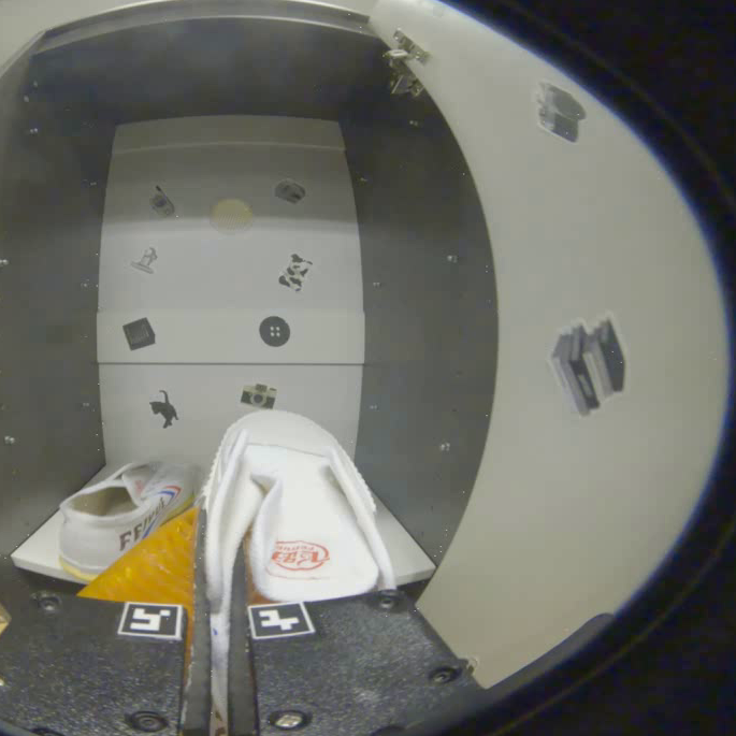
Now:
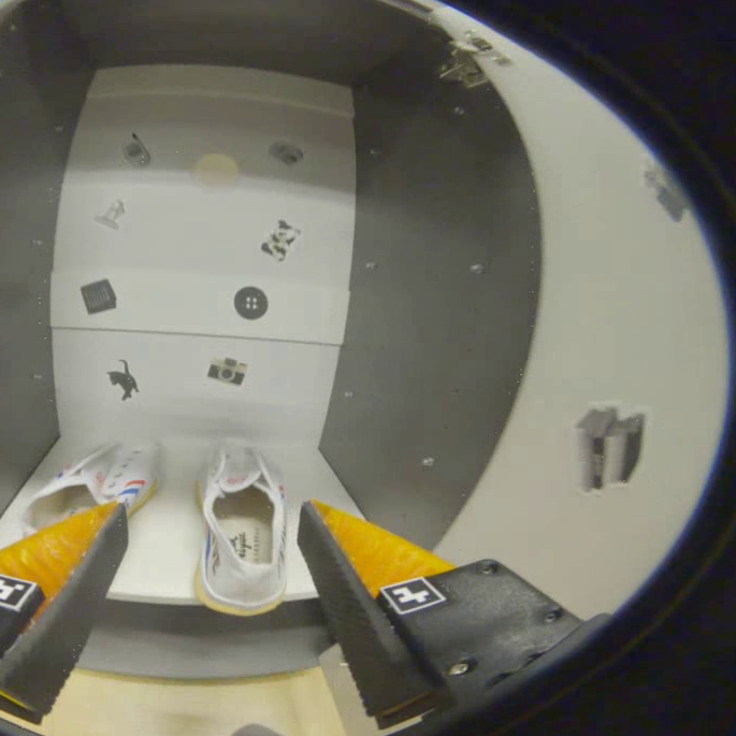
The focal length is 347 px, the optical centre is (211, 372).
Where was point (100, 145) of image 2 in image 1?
[129, 199]
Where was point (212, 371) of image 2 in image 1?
[244, 397]
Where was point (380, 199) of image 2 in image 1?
[375, 221]
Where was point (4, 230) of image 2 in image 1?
[54, 273]
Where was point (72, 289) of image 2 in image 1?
[115, 328]
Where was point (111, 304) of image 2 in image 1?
[150, 340]
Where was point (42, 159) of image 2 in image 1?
[82, 211]
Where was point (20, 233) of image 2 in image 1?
[67, 277]
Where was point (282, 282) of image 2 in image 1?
[301, 310]
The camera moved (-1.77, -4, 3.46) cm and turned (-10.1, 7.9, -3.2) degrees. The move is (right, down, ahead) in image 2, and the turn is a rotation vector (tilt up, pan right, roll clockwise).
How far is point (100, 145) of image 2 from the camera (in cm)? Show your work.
In image 1: (129, 199)
Lens distortion: too large to triangulate
Depth ~ 31.2 cm
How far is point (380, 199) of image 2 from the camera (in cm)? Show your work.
In image 1: (375, 221)
Lens distortion: too large to triangulate
Depth ~ 28.2 cm
